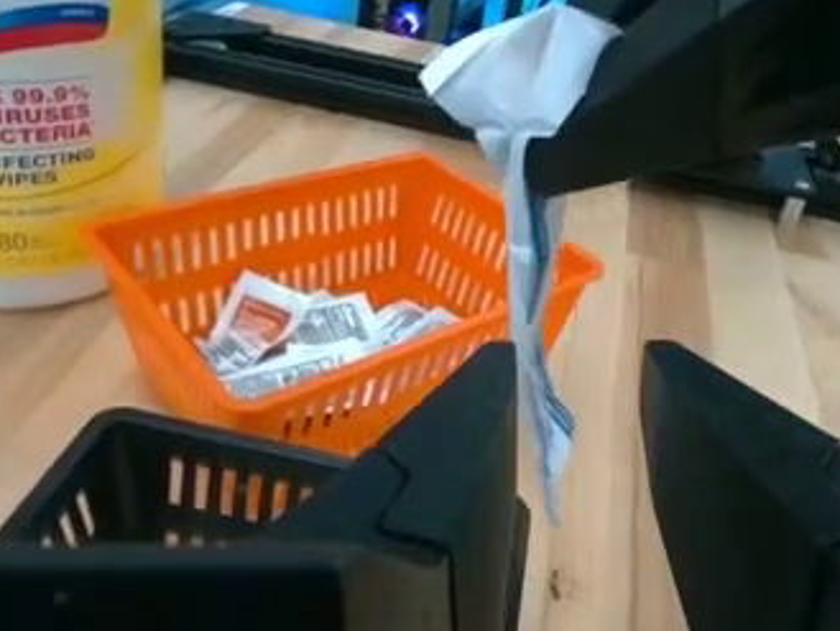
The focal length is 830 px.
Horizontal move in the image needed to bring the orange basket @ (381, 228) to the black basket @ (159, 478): left.
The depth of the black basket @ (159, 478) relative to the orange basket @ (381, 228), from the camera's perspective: closer.
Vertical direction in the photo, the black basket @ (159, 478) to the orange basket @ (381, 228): up.
